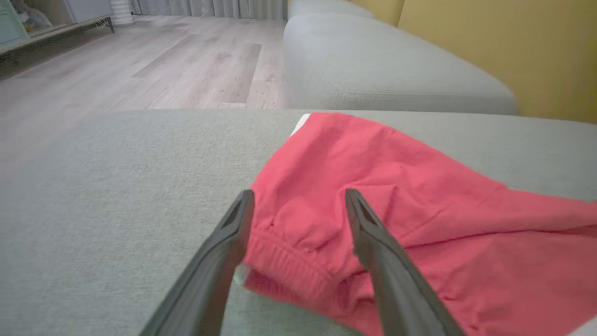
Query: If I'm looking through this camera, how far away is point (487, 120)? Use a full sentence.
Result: Seen from the camera, point (487, 120) lies at a depth of 358 mm.
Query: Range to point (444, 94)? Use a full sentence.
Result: Point (444, 94) sits 542 mm from the camera.
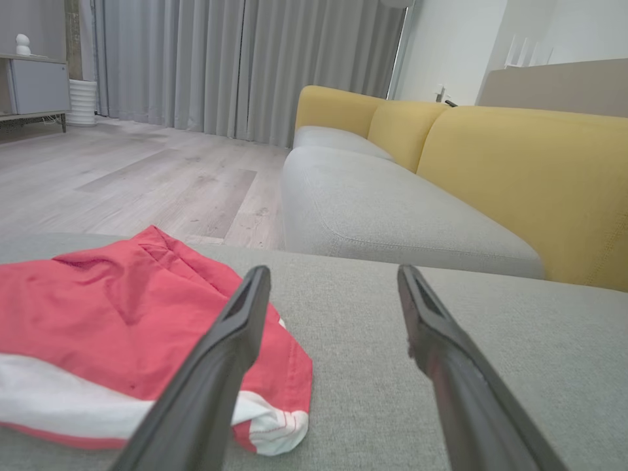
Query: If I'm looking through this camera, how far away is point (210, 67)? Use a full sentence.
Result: Seen from the camera, point (210, 67) lies at a depth of 3350 mm.
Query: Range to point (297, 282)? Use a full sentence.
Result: Point (297, 282) sits 347 mm from the camera.
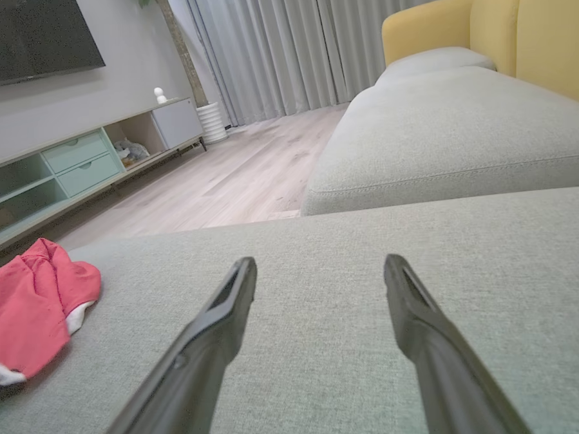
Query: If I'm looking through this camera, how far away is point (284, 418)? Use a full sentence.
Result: Seen from the camera, point (284, 418) lies at a depth of 153 mm.
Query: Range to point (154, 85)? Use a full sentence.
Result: Point (154, 85) sits 3110 mm from the camera.
